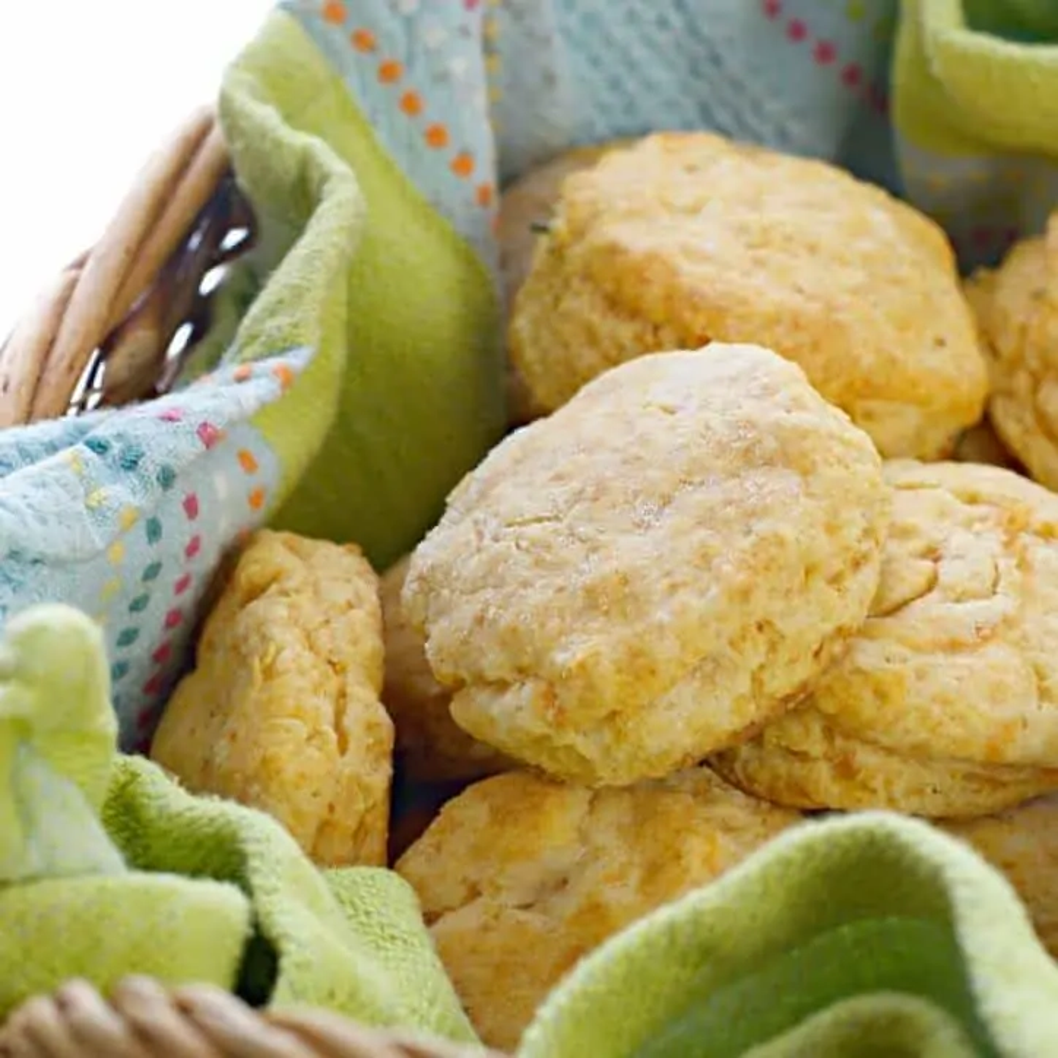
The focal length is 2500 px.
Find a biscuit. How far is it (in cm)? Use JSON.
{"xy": [653, 566], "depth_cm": 31.8}
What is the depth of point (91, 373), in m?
0.369
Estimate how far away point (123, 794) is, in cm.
29.2
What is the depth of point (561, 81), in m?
0.429
